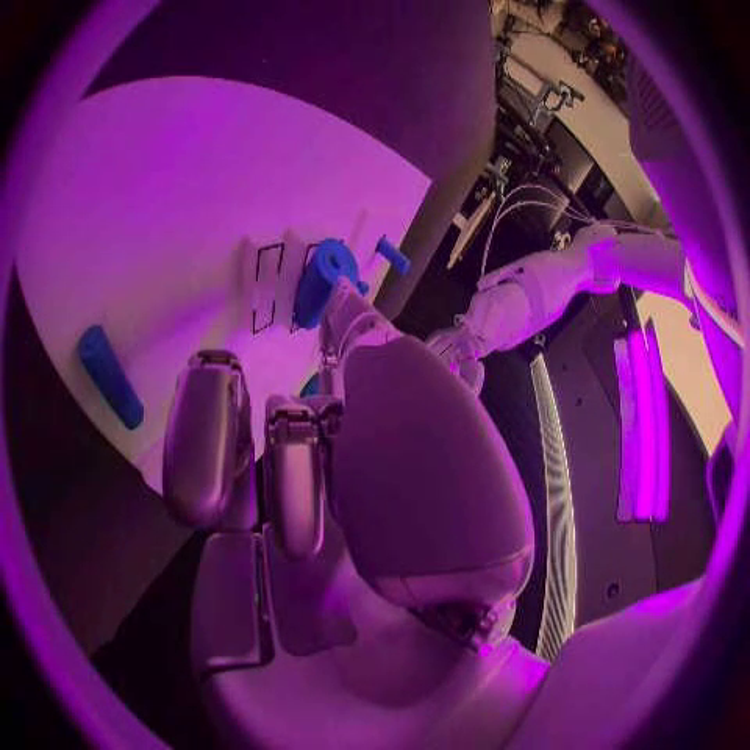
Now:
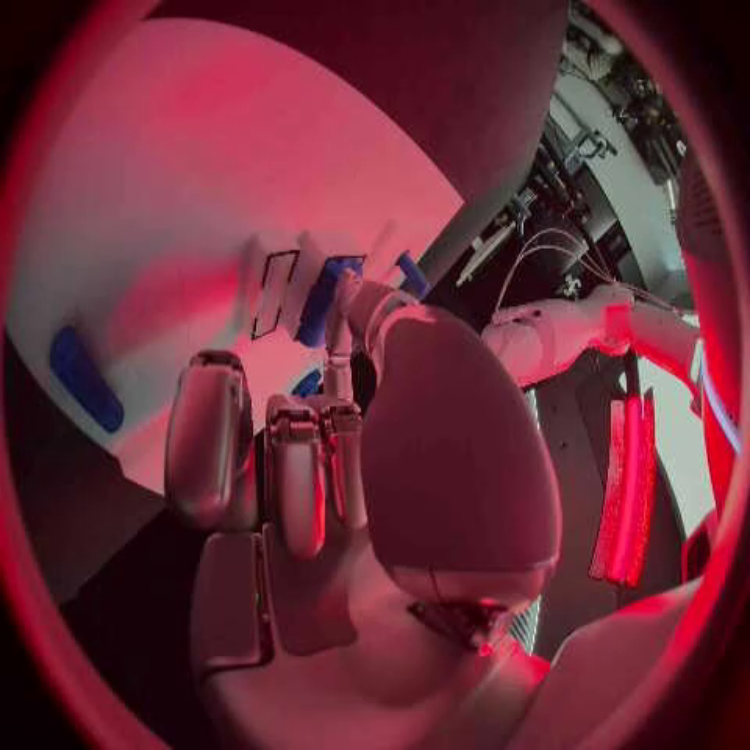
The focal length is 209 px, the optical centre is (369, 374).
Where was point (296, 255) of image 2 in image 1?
[281, 248]
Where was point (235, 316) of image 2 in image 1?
[236, 312]
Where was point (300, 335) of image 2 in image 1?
[295, 326]
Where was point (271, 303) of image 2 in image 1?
[265, 297]
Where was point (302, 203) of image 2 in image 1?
[281, 205]
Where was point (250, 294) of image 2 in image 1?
[247, 290]
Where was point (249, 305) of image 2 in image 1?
[247, 300]
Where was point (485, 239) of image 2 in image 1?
[468, 216]
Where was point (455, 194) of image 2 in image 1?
[421, 176]
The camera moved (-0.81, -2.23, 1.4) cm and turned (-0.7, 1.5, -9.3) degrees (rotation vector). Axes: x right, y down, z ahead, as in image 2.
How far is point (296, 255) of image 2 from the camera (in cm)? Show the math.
Match in image 1: (281, 248)
Lens distortion: too large to triangulate
Depth by eye ≈ 9.5 cm
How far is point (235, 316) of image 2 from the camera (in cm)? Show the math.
Match in image 1: (236, 312)
Lens distortion: too large to triangulate
Depth by eye ≈ 10.8 cm
